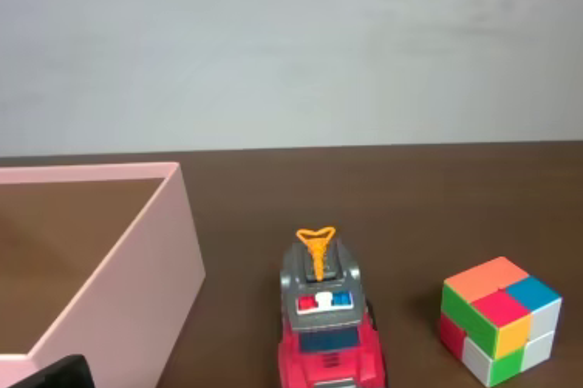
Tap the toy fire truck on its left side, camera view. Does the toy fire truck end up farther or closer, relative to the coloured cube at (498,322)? closer
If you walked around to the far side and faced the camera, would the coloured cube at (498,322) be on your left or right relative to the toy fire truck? left
